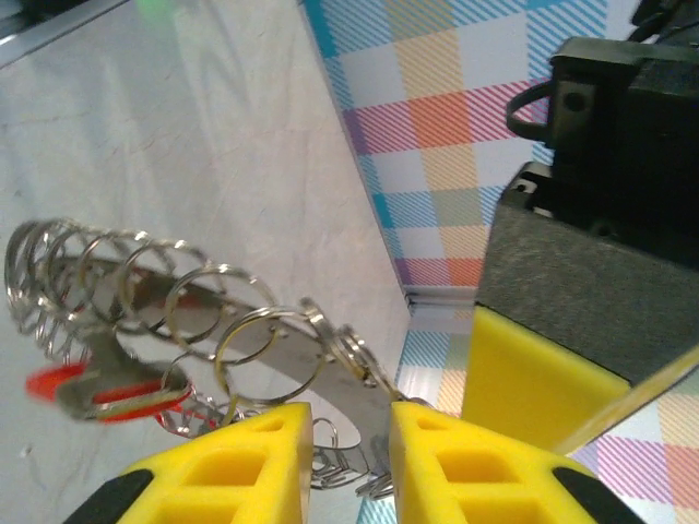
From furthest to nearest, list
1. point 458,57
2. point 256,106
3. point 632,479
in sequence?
1. point 632,479
2. point 458,57
3. point 256,106

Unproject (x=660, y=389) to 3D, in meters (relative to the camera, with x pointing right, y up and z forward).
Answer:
(0.080, -0.032, 0.108)

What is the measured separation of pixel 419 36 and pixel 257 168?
0.32 metres

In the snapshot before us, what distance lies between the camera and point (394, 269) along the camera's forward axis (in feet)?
2.76

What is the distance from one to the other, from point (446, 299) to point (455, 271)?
81 mm

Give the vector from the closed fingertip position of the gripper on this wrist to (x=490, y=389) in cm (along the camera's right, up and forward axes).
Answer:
(3.3, 0.6, 0.8)

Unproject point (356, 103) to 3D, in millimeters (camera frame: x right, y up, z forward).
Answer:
(20, 259, 691)

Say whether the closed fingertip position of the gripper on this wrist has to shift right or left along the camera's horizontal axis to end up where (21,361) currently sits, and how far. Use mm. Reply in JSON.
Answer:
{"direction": "left", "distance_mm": 191}

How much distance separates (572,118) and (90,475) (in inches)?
13.40

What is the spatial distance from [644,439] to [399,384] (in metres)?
0.41

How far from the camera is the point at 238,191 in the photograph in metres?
0.42

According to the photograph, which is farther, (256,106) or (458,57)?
(458,57)

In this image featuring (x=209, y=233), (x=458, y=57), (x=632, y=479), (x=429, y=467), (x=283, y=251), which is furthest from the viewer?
(x=632, y=479)

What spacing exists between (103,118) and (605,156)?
1.008 ft

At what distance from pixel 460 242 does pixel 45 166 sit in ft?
2.34

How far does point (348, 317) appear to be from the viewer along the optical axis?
0.64m

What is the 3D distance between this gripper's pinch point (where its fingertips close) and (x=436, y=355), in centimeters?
82.9

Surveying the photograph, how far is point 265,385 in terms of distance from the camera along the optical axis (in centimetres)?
46.1

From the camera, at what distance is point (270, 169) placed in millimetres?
468

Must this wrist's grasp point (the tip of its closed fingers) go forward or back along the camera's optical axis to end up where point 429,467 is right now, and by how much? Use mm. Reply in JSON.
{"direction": "back", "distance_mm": 29}

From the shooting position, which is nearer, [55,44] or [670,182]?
[670,182]

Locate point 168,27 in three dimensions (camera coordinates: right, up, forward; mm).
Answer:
(-143, 192, 346)

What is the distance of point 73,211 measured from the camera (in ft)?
0.91

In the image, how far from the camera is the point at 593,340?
0.297ft

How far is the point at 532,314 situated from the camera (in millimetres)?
98

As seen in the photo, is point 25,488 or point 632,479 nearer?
point 25,488

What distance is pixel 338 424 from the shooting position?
604 mm
